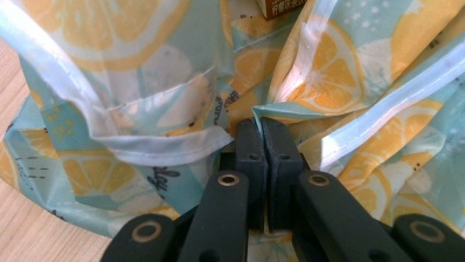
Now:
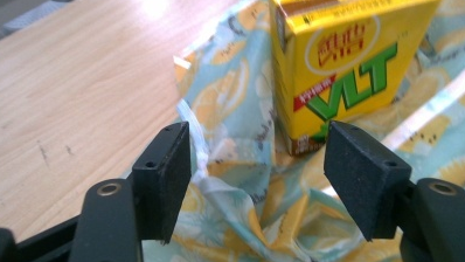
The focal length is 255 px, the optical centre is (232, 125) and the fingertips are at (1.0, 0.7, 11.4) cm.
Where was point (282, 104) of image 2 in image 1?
out of view
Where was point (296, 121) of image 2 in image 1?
out of view
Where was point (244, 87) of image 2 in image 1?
out of view
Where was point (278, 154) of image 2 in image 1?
[249, 22]
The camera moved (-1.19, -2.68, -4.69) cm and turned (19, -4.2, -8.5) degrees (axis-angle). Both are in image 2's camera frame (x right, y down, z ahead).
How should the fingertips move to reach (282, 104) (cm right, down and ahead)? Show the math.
Same point in image 1: out of view, so can't triangulate
Estimated depth ~ 16.2 cm
Right of the camera = (x - centre x) * depth / focal length = (282 - 232) * 16.2 / 255 = 3.2 cm
Down from the camera = (y - centre y) * depth / focal length = (104 - 125) * 16.2 / 255 = -1.3 cm
Offset = (right, down, depth) - fingertips = (3.2, -1.3, 16.2) - (1.0, 0.7, 11.4) = (2.2, -2.0, 4.8) cm
Between the fingers? no
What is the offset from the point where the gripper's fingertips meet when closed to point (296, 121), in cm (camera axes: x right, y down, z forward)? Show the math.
Same point in image 1: out of view, so can't triangulate
Estimated depth ~ 15.5 cm
Right of the camera = (x - centre x) * depth / focal length = (296 - 232) * 15.5 / 255 = 3.9 cm
Down from the camera = (y - centre y) * depth / focal length = (121 - 125) * 15.5 / 255 = -0.2 cm
Offset = (right, down, depth) - fingertips = (3.9, -0.2, 15.5) - (1.0, 0.7, 11.4) = (2.9, -0.9, 4.1) cm
Between the fingers? no
